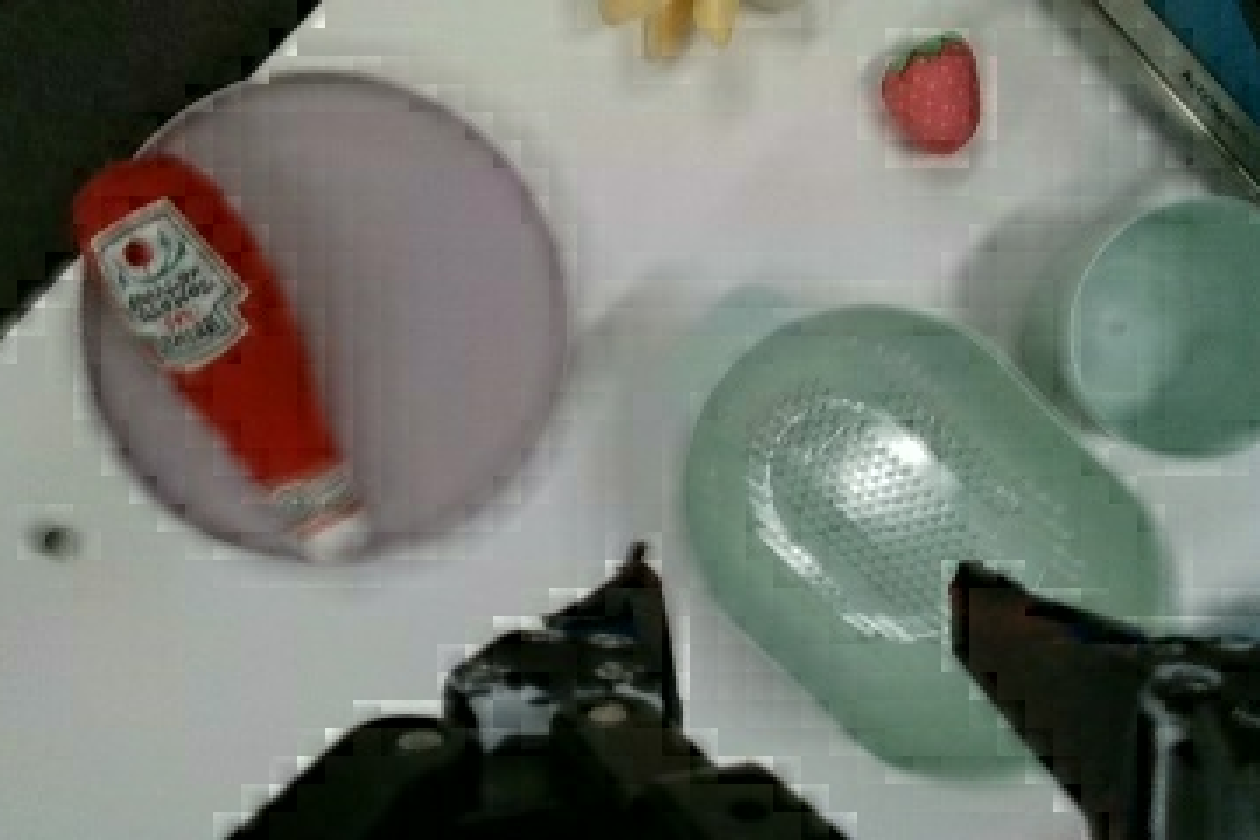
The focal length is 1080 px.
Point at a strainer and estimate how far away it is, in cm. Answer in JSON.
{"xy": [918, 526], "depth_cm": 57.0}
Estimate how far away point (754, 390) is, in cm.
56.1
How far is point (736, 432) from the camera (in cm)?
56.3
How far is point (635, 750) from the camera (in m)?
0.10
